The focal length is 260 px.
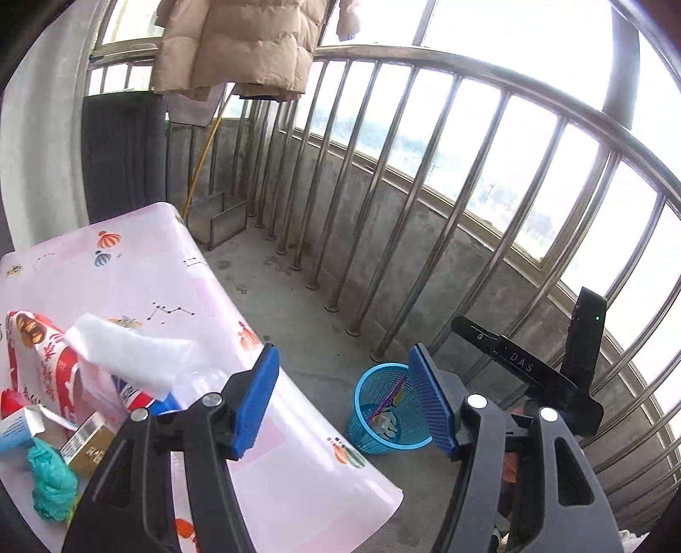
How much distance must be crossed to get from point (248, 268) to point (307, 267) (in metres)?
0.28

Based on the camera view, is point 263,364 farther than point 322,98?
No

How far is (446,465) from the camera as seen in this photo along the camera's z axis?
65.9 centimetres

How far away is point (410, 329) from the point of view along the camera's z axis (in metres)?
0.95

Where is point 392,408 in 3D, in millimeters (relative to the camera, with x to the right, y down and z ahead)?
(158, 367, 729)

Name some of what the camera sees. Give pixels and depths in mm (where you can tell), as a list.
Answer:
- white tissue [127, 353]: 170 mm
- pink table [178, 289]: 355 mm
- teal bag [49, 481]
- dark cabinet [123, 158]
- small box [87, 447]
- red-and-white packet [42, 362]

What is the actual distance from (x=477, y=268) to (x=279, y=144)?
1.11 metres

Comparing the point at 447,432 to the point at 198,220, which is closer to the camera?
the point at 447,432

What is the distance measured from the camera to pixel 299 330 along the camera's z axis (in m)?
0.93

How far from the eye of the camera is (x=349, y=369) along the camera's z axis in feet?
2.85

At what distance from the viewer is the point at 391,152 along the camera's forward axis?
0.77m

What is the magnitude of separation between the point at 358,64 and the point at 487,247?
801mm

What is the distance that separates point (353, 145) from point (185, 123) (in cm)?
91.3

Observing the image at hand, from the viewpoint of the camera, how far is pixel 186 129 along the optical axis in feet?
3.52

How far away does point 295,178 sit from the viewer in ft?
3.78

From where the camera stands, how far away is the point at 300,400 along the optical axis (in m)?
0.29

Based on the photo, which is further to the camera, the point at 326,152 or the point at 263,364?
the point at 326,152

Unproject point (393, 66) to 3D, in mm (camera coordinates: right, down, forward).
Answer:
(176, -731, 629)
